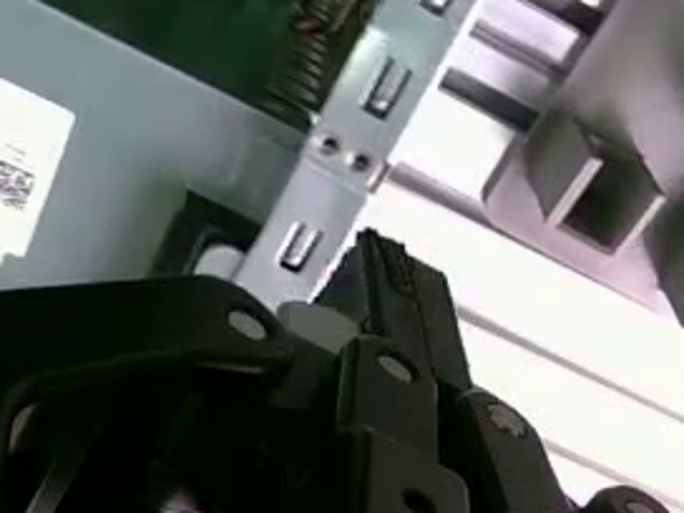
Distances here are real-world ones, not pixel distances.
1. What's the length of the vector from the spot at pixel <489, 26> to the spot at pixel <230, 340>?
Approximately 0.266 metres
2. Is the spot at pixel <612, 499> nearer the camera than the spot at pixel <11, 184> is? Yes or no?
Yes
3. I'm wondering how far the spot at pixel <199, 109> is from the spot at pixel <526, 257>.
Approximately 0.214 metres
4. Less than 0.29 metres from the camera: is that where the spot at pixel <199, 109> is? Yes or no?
Yes
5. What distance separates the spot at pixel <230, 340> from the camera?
Approximately 0.115 metres
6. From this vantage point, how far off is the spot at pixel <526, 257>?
Approximately 0.395 metres
